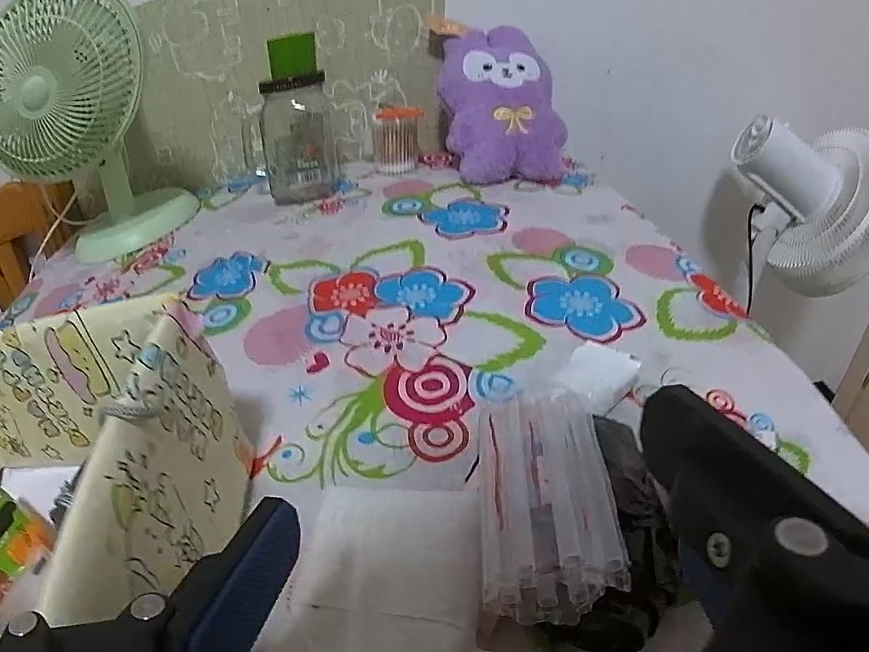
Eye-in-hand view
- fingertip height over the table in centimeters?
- 7.6 cm.
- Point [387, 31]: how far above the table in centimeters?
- 17.6 cm.
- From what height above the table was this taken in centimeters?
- 18.6 cm.
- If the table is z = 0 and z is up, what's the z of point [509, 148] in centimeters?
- 4.1 cm.
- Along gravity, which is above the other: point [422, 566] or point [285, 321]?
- Point [422, 566].
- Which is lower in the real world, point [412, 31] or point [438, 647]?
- Point [438, 647].
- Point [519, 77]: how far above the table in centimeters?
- 11.6 cm.
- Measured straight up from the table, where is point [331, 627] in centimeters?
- 2.3 cm.
